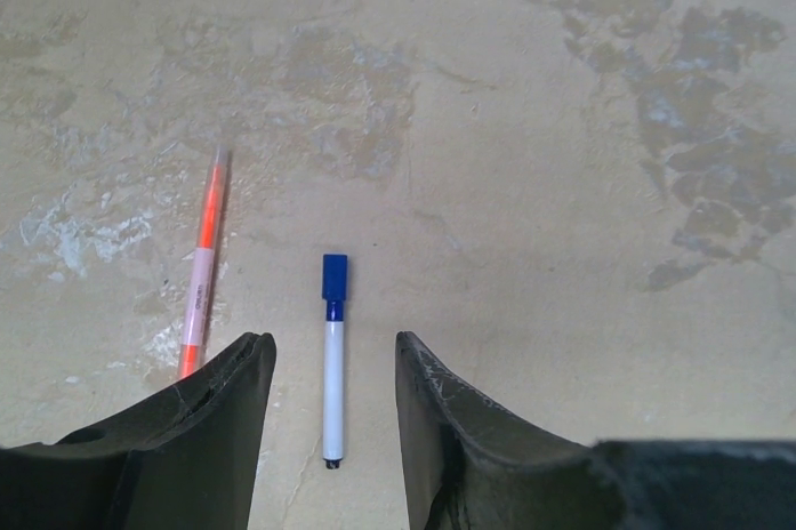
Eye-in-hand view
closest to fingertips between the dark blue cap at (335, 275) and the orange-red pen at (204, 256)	the dark blue cap
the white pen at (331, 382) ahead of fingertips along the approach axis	0.037 m
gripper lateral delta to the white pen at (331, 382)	0.005 m left
